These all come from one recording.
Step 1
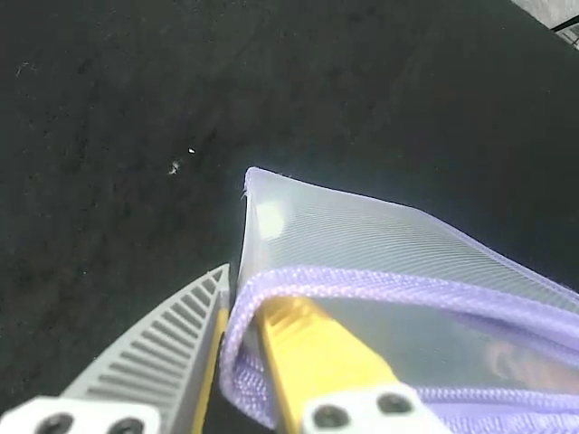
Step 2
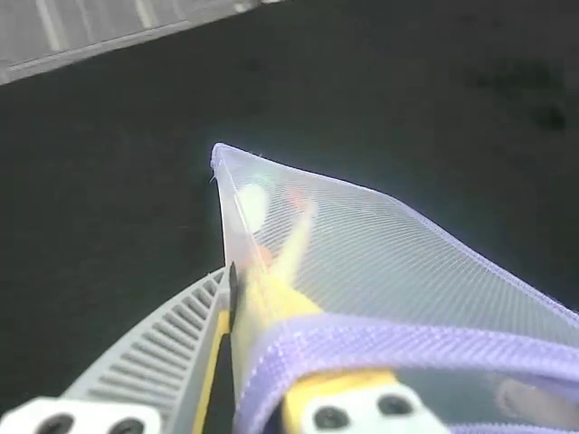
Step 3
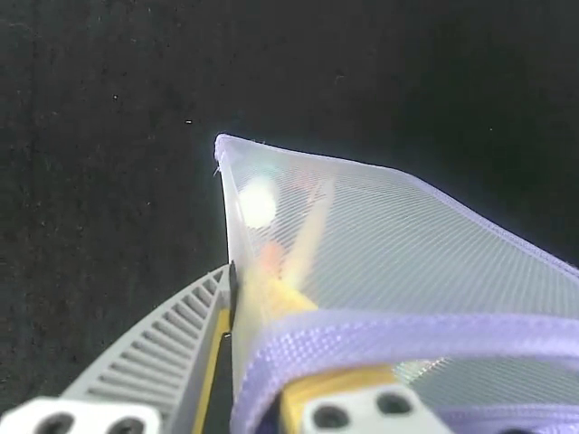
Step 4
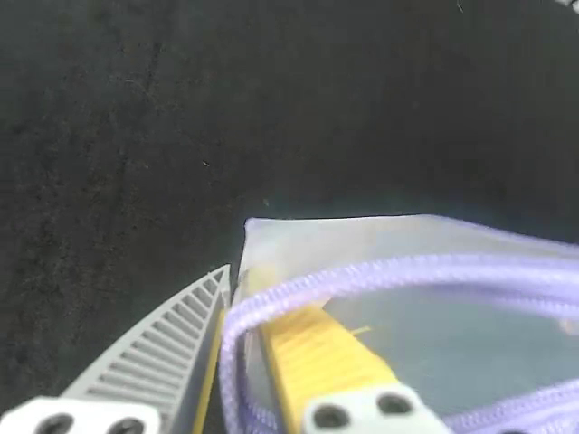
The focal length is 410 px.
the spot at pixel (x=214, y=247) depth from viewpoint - 26.5 centimeters
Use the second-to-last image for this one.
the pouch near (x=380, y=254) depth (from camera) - 18.7 centimeters
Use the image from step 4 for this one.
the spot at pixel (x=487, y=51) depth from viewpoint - 28.1 centimeters
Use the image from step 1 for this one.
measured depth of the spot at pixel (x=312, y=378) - 8.4 centimeters
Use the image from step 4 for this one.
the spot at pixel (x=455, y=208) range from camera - 28.2 centimeters
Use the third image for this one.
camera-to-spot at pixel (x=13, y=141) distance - 23.4 centimeters
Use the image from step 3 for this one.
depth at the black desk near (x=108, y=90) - 23.8 centimeters
